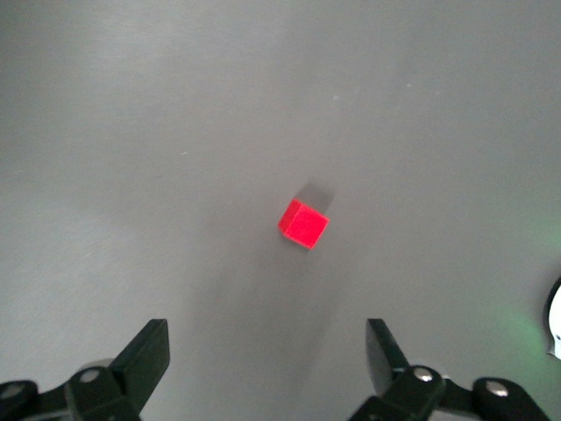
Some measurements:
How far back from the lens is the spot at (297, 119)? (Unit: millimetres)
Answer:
352 millimetres.
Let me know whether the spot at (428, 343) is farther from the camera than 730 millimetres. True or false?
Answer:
False.
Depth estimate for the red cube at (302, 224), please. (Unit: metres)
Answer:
0.337 metres.
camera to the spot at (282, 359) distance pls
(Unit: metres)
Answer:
0.412 metres.
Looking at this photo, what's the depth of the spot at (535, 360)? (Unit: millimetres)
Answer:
510 millimetres.
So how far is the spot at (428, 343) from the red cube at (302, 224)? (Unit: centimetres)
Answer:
27.2 centimetres.
